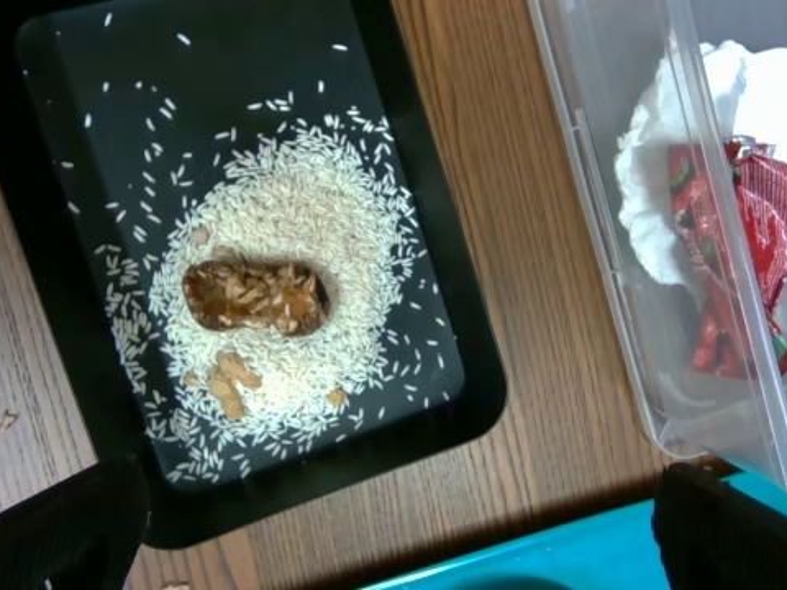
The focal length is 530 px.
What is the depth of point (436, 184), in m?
0.267
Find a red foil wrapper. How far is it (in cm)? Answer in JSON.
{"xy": [764, 179], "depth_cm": 26.0}
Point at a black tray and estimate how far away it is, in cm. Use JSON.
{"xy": [2, 33], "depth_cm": 24.9}
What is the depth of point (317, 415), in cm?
28.1
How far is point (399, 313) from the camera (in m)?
0.288
